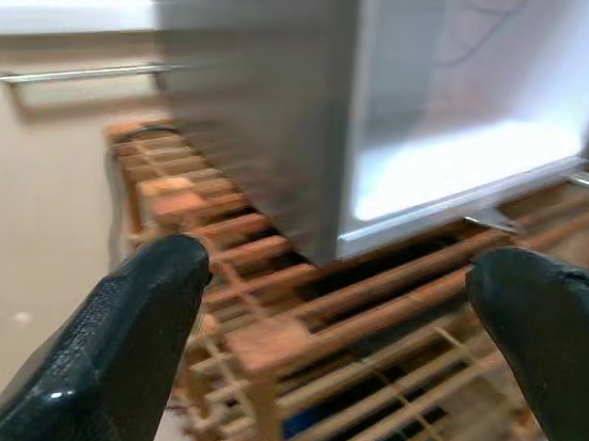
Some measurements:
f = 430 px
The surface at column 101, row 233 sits 71.9 cm from the camera.
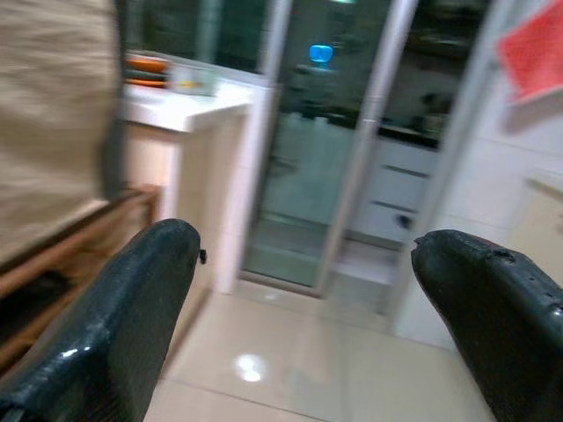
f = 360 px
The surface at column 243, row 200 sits 126.9 cm from the camera.
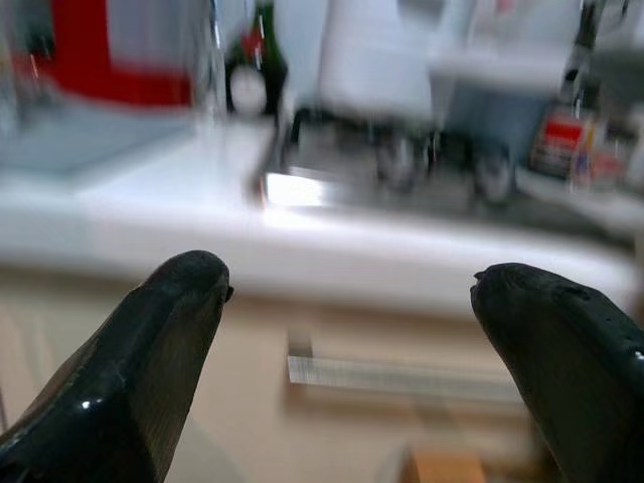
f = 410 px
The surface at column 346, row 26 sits 50.1 cm from the camera.
